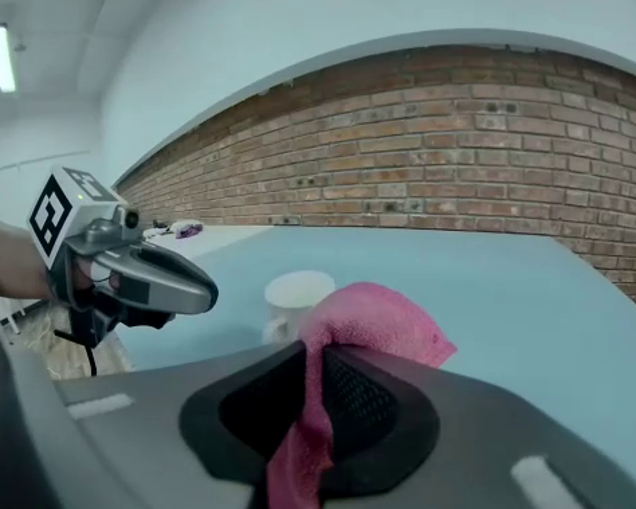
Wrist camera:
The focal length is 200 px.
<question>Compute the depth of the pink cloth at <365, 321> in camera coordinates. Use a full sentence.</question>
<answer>The depth of the pink cloth at <365, 321> is 101 mm.</answer>
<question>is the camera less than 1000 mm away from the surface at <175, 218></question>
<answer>nope</answer>
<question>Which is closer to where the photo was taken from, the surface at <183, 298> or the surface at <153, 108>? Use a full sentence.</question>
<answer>The surface at <183, 298> and the surface at <153, 108> differ in depth, and the closer of them is the surface at <183, 298>.</answer>
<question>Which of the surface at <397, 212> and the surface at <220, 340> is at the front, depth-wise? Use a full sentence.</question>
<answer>Out of the surface at <397, 212> and the surface at <220, 340>, closest to the camera is the surface at <220, 340>.</answer>
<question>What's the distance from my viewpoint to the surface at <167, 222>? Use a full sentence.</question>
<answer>The camera is separated from the surface at <167, 222> by 1677 mm.</answer>
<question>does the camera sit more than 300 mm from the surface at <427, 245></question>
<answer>yep</answer>
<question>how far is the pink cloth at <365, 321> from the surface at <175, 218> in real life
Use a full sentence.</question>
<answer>The 3D distance between the surface at <175, 218> and the pink cloth at <365, 321> comes to 1985 mm.</answer>
